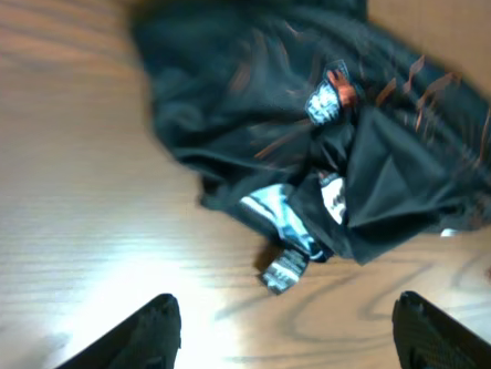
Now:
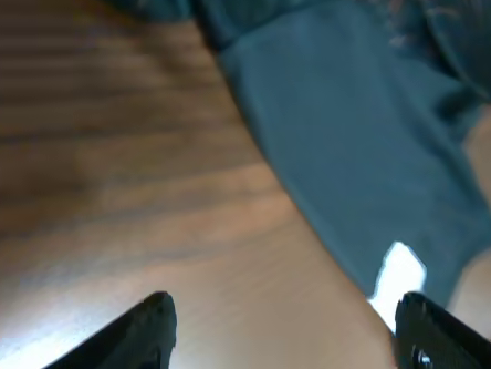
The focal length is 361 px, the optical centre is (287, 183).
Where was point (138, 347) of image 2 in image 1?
on the gripper
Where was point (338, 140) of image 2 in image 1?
[423, 81]
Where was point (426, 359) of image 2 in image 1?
on the gripper
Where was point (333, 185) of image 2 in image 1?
[414, 102]
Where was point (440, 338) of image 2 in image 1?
on the gripper
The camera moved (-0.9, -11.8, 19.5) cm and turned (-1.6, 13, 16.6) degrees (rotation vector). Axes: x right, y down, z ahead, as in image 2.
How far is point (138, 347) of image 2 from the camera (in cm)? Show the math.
Match in image 1: it moves with the camera, so can't triangulate
Depth ≈ 7.4 cm
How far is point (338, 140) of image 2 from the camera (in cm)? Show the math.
Match in image 1: (423, 81)
Lens distortion: small
Without the rotation = (423, 81) rotated by (1.6, -13, -16.6) degrees = (303, 53)
Disparity in y = 53 - 140 = -87 px
Pixels from centre = 53 - 183 = -130 px
Depth = (focal length · move down - pixels from centre · move ahead) / disparity = (361 · (-11.8) - (-130) · 19.5) / (-87) = (-4259.8 - (-2535)) / (-87) = -1724.8 / (-87) = 19.8 cm
